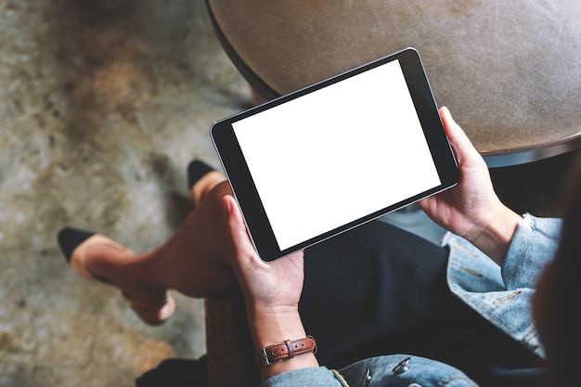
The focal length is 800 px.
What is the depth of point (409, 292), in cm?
83.4
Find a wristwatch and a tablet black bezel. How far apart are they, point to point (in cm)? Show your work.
Wristwatch: at (285, 350), depth ≈ 76.3 cm
Tablet black bezel: at (252, 195), depth ≈ 74.0 cm
Difference across the image ≈ 15.2 cm
Depth difference = 76.3 − 74.0 = 2.3 cm
Straight-line distance = √(difference across the image² + depth difference²) = √(15.2² + 2.3²) = 15.4 cm
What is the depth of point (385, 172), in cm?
76.2
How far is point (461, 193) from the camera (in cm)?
78.5
